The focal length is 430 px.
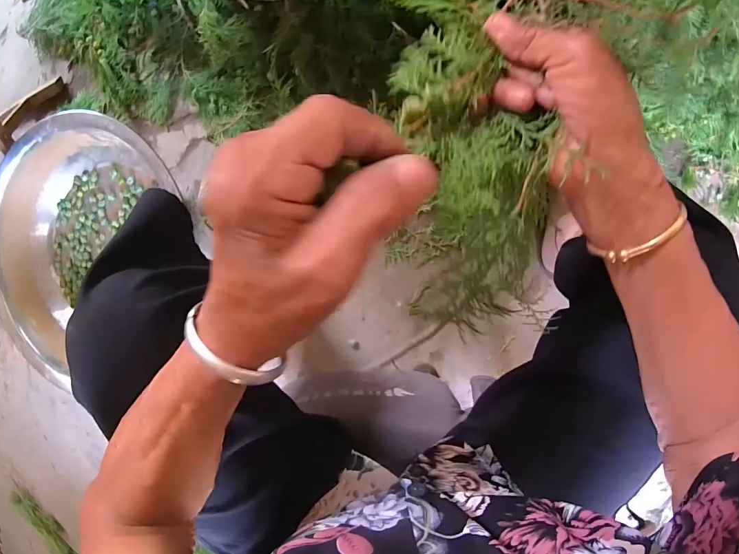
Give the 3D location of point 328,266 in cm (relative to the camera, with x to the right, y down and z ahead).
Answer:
(-1.4, -0.3, 14.1)

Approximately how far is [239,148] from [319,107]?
1.24 inches

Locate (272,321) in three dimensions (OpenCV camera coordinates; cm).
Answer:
(-3.6, 1.7, 15.6)

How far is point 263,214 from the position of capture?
0.444ft

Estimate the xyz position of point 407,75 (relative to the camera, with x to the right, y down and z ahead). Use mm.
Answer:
(21, -112, 218)

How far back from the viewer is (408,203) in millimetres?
148

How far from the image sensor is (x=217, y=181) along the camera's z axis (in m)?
0.134

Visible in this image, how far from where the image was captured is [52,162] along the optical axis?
0.586 m

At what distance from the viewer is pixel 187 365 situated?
0.610ft

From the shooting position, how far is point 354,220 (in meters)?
0.142

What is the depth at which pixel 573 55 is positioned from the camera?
0.536 feet

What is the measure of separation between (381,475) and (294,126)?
1.027 feet

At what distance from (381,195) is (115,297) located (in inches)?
8.50

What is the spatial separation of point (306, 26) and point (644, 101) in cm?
55.8

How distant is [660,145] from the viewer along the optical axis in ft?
2.033

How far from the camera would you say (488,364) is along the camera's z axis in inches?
27.77
